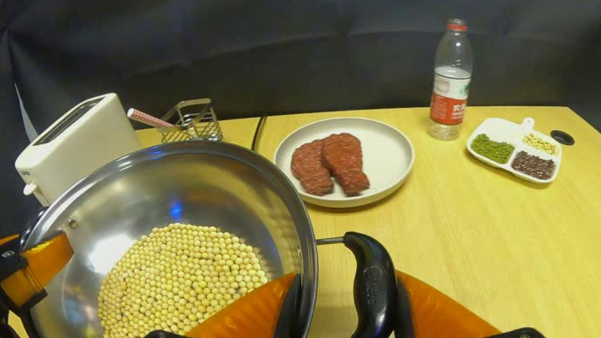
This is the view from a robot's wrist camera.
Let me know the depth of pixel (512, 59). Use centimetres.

42.4 centimetres.

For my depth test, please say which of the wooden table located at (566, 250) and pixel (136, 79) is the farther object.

Pixel (136, 79).

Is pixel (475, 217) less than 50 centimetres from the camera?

Yes.

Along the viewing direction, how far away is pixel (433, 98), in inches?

16.6 inches.

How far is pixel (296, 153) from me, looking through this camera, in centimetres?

42.7 centimetres.

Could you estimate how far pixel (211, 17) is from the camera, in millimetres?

463 millimetres.

